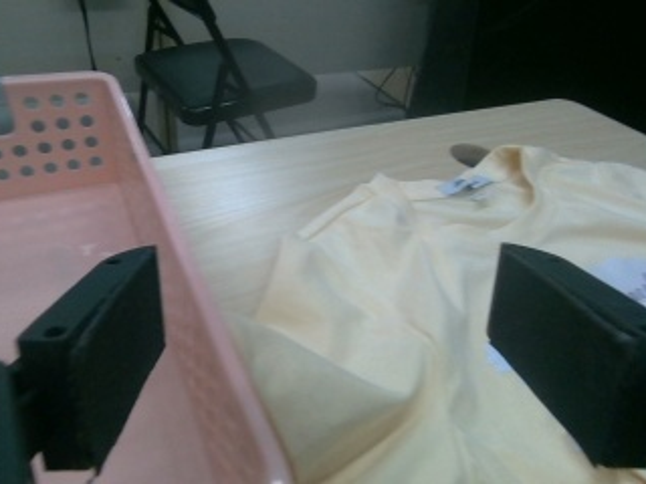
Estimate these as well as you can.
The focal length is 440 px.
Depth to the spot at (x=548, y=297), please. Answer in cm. Looks like 7.4 cm.
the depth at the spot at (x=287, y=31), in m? It's roughly 1.403 m from the lens.
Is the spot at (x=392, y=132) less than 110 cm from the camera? yes
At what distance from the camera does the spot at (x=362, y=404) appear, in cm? 18.1 cm from the camera.
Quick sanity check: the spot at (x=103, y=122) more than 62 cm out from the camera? no
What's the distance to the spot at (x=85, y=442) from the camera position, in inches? The camera is 2.4 in from the spot at (x=85, y=442).
